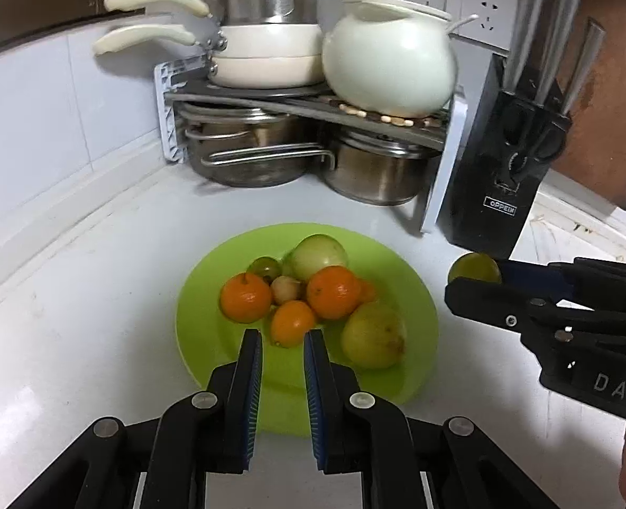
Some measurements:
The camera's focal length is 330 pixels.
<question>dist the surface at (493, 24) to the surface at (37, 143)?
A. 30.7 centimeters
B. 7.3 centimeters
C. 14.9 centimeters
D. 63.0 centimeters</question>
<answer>D</answer>
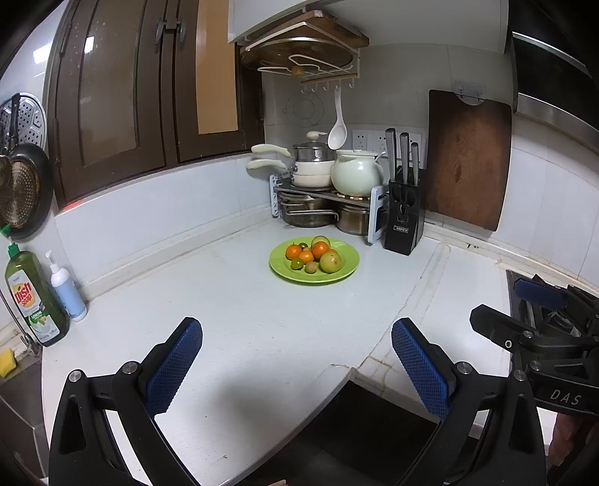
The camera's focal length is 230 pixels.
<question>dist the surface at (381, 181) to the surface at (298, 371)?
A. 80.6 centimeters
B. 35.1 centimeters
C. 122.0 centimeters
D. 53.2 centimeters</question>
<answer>D</answer>
